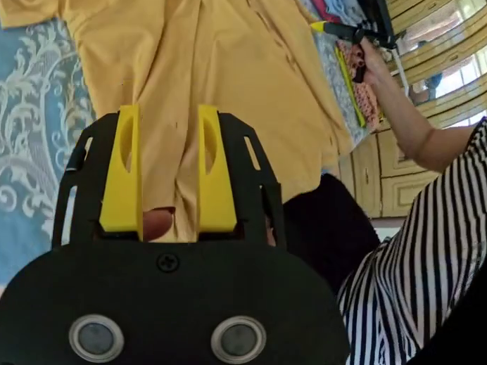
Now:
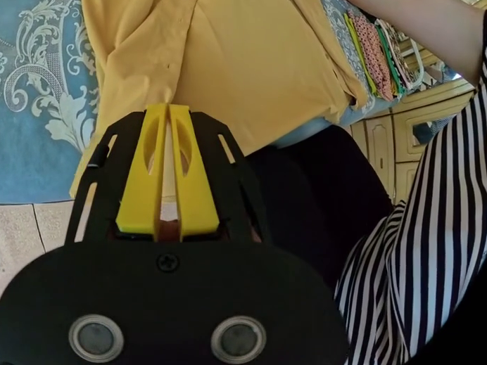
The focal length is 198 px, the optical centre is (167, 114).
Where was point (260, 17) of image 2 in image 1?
[256, 72]
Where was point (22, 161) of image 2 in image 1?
[23, 259]
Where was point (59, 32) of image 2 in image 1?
[41, 115]
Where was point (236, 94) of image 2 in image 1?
hidden
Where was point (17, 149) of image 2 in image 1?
[16, 248]
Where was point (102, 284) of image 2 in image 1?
on the gripper
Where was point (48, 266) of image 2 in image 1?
on the gripper
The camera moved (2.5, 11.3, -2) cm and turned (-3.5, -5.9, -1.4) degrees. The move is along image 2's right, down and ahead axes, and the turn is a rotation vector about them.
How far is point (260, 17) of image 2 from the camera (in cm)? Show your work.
Same point in image 1: (256, 72)
Lens distortion: too large to triangulate
Depth by eye: about 39.4 cm
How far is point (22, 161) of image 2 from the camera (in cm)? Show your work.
Same point in image 1: (23, 259)
Lens distortion: too large to triangulate
Depth by eye: about 22.8 cm
